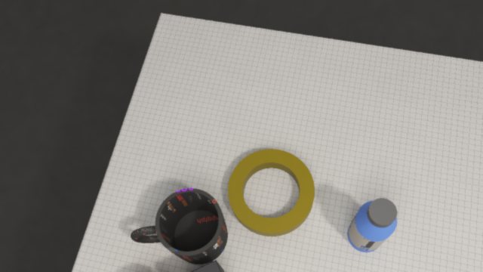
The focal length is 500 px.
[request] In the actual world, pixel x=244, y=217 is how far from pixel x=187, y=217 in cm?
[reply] 8 cm
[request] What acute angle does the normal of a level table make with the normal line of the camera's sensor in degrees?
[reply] 23 deg
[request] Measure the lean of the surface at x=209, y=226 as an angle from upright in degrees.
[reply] 90 deg
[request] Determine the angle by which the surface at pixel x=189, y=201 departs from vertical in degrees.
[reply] 2 deg
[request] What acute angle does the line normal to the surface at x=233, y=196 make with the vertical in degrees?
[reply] 0 deg
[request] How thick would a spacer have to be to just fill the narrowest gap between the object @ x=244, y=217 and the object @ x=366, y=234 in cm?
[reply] 5 cm
